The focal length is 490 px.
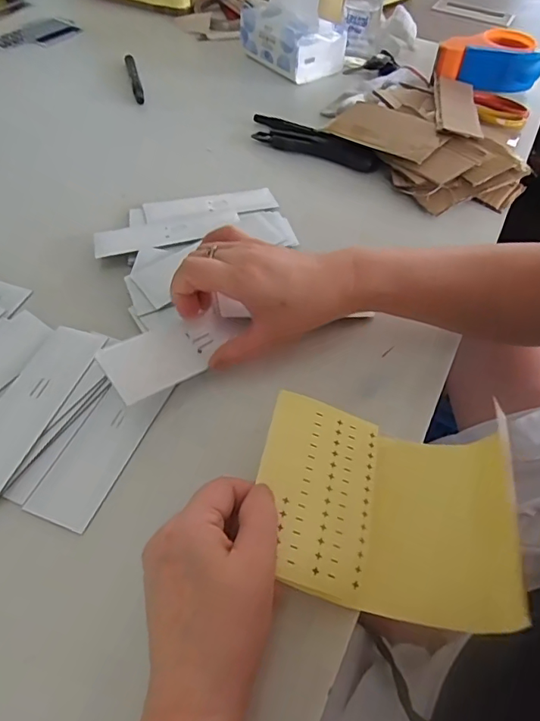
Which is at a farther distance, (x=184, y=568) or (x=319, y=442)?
(x=319, y=442)

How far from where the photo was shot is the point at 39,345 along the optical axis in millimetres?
392

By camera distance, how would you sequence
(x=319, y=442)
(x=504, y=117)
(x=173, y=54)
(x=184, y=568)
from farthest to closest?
1. (x=173, y=54)
2. (x=504, y=117)
3. (x=319, y=442)
4. (x=184, y=568)

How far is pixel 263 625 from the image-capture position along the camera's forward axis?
241mm

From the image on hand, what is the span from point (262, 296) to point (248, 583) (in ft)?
0.573

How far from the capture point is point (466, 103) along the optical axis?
62.8cm

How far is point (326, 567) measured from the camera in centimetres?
28.0

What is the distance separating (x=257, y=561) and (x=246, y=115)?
0.566 m

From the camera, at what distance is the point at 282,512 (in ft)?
0.951

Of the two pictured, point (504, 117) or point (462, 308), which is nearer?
point (462, 308)

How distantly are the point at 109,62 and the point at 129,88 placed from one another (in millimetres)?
83

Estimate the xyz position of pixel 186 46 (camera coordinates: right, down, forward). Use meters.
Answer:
(-0.131, -0.492, 0.742)

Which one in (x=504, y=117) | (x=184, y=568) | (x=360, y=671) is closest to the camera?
(x=184, y=568)

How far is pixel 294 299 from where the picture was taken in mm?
335

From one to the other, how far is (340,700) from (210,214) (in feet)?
1.490

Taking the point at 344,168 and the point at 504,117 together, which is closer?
the point at 344,168

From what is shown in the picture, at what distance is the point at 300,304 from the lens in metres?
0.337

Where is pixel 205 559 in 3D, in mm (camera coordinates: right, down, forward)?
(-30, 93, 239)

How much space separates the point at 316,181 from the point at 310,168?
2.6 centimetres

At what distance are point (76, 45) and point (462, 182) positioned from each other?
1.988ft

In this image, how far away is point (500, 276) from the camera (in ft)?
1.154

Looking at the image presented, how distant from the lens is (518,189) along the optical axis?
0.536 meters

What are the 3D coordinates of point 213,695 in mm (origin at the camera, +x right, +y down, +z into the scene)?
(-23, 136, 211)
